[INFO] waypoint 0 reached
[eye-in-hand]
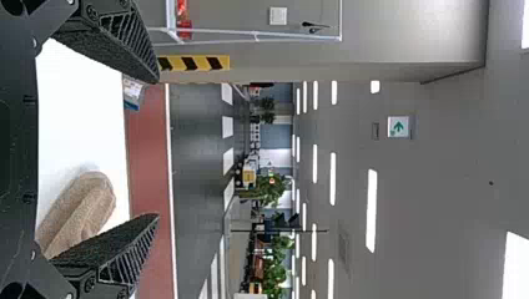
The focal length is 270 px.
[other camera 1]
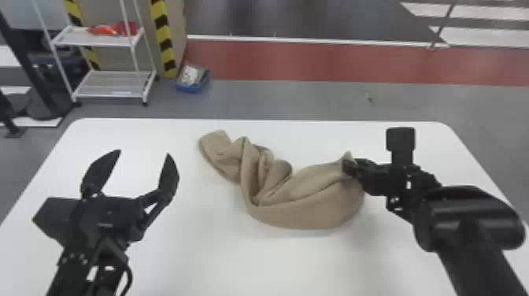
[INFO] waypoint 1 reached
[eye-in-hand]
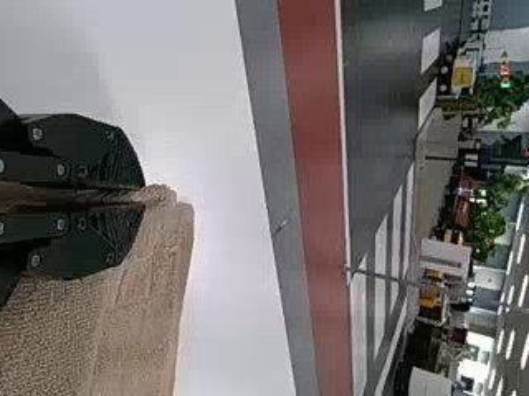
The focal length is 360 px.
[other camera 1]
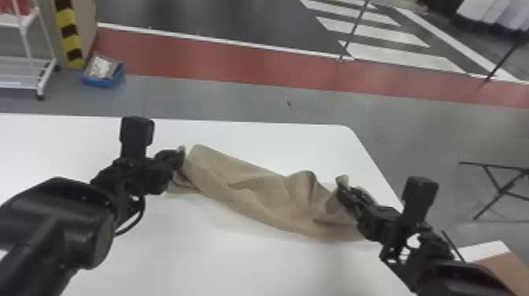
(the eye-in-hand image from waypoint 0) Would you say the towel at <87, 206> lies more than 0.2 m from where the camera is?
yep
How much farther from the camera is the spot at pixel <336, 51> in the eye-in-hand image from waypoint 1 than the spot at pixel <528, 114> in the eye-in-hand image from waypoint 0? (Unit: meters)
0.99 m
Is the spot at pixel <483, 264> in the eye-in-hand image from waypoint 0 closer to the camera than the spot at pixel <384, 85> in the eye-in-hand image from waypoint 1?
yep
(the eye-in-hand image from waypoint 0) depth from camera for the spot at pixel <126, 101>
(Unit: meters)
1.93 m
